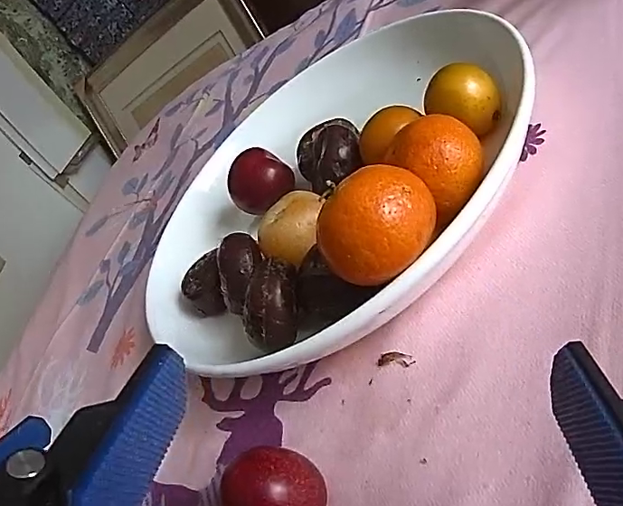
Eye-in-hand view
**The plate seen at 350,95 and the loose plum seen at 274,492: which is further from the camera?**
The plate.

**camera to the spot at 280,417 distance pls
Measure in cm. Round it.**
24 cm.

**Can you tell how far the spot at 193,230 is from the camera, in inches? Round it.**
15 in.

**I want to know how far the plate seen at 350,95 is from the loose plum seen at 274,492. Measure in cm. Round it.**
28 cm.

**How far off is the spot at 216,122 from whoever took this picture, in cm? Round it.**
57 cm.

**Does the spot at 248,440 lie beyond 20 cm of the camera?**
Yes.

